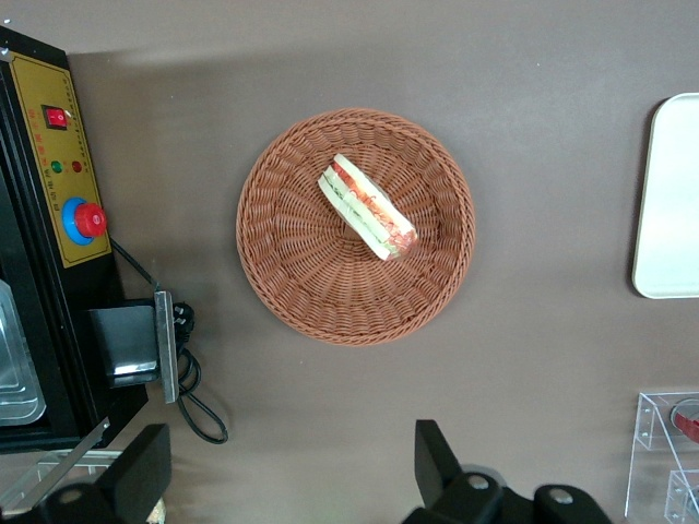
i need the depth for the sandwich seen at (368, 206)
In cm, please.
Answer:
47 cm
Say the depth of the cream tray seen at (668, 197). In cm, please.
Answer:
55 cm
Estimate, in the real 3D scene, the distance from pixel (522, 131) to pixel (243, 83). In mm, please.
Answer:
359 mm
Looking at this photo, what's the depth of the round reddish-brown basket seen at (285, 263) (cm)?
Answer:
57 cm
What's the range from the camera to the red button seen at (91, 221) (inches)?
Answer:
20 in
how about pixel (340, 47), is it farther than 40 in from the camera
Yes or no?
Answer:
no
